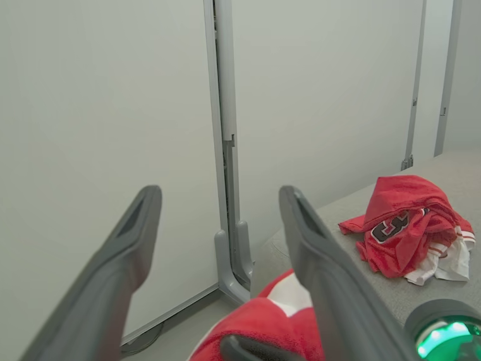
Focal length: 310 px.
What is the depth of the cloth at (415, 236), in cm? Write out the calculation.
Real size: about 13.6 cm
Opposite edges: (383, 274), (447, 200)
Size in pixels = sqrt((447 - 383)^2 + (274 - 200)^2) = 98 px
Depth = focal length * real size / size in pixels = 310 * 13.6 / 98 = 43.0 cm
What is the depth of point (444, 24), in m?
1.173
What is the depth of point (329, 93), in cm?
103.6
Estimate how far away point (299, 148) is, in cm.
101.0
